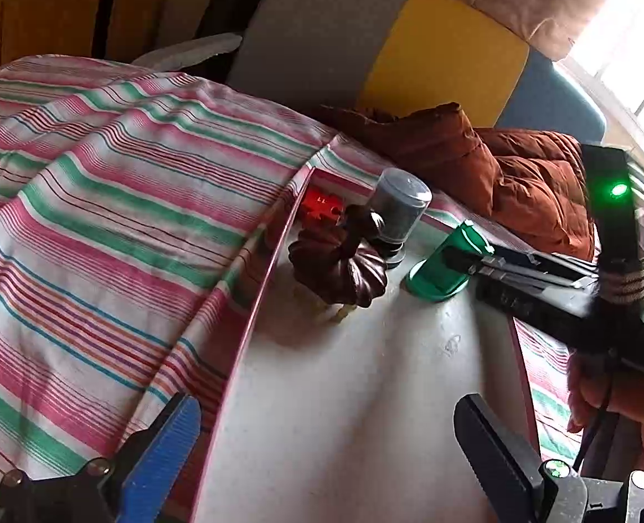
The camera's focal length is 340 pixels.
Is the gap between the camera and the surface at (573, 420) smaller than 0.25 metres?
Yes.
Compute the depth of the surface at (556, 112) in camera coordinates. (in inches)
Approximately 31.0 inches.
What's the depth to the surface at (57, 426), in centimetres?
Approximately 11.1 centimetres.
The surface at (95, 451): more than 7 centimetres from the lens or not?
Yes.
